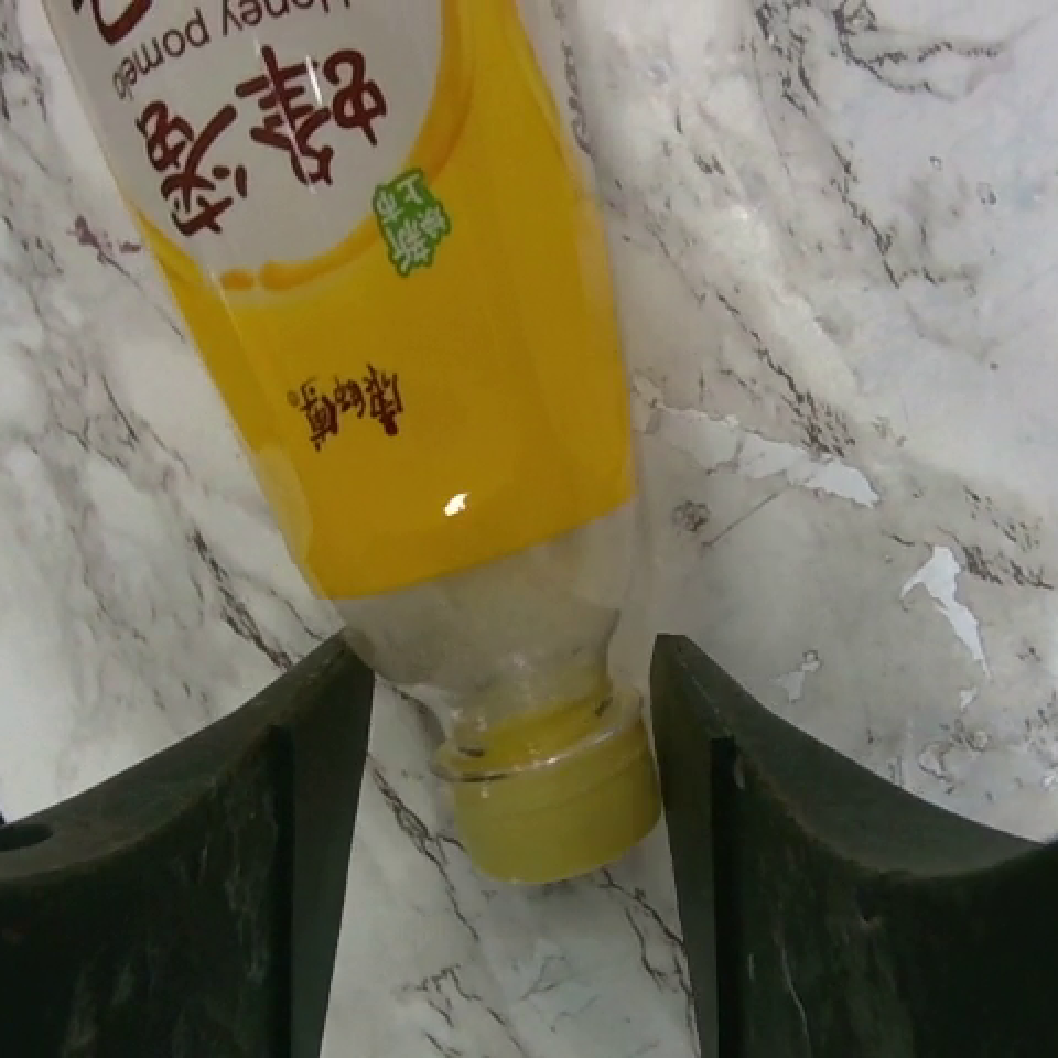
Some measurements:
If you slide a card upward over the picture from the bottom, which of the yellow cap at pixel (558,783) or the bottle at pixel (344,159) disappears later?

The bottle

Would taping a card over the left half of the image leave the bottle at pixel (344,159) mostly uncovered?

No

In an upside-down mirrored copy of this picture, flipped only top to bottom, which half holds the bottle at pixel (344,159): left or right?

Left

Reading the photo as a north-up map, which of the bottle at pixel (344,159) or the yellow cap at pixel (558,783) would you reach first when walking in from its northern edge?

The bottle

